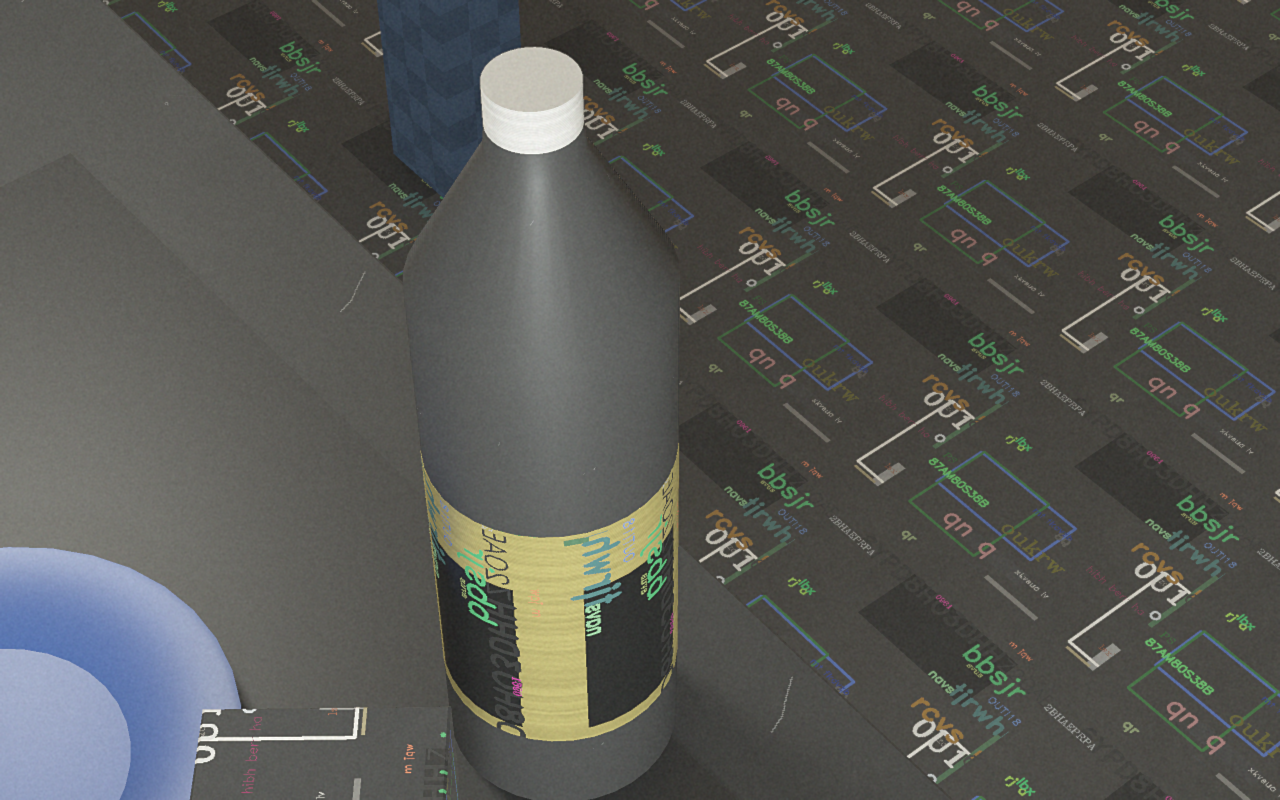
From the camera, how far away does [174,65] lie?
2.557 metres

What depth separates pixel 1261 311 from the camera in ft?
7.496

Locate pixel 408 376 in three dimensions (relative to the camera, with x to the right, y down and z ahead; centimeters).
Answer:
(-10.2, -1.0, 103.6)

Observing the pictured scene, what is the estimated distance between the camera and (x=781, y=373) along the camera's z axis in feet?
7.320

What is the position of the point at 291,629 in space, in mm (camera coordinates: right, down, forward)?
(-140, 92, 938)

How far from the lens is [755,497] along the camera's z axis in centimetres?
212.4

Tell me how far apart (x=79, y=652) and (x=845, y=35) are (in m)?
1.793

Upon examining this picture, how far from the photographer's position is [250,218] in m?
1.107

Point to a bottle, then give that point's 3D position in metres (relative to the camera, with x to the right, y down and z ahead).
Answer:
(549, 445), at (-0.028, 0.014, 0.736)

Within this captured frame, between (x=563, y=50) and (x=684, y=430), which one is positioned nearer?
(x=684, y=430)

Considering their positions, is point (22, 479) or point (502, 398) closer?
point (502, 398)

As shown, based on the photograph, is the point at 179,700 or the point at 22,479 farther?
the point at 22,479

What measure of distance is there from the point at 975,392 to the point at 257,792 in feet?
5.340

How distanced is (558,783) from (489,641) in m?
0.082

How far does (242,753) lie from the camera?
0.654m

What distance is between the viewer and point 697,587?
953mm

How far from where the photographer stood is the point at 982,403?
2.203 metres

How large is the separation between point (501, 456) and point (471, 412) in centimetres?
1.9
